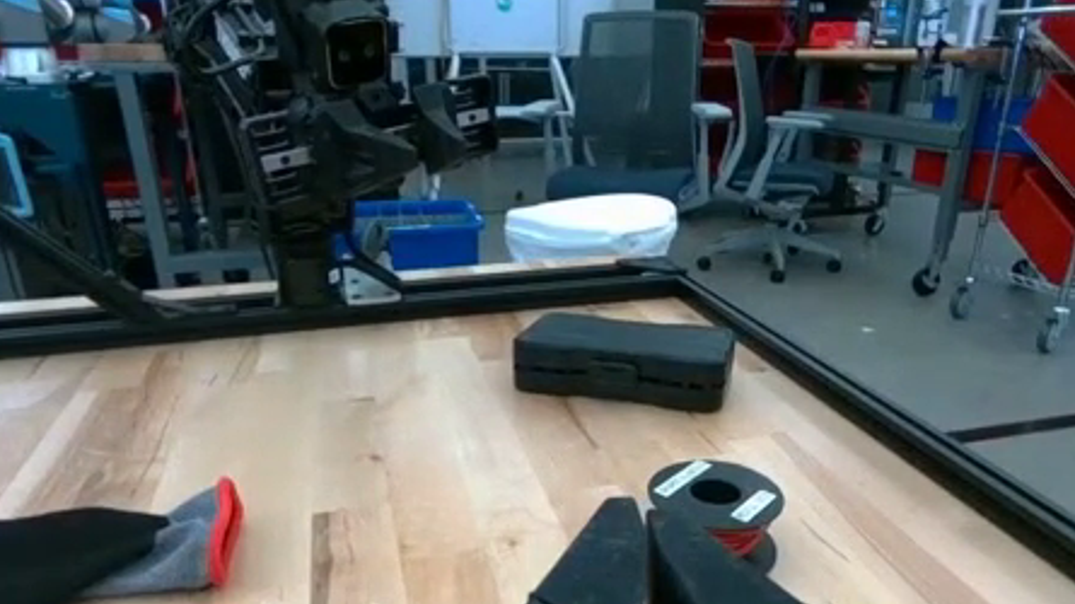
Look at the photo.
Tell me how long the black case at pixel (655, 363) is, end to end. In cm, please. A rough figure will do. Number only.

16

Given the black round spool at pixel (725, 496) and the black case at pixel (655, 363), return the one farther from the camera.

black case

